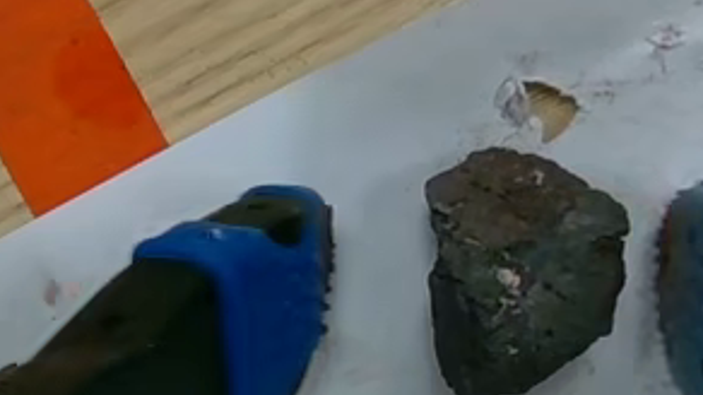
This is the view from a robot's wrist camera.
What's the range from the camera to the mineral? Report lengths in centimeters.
around 10.6 cm
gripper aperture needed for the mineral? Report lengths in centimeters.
around 2.2 cm
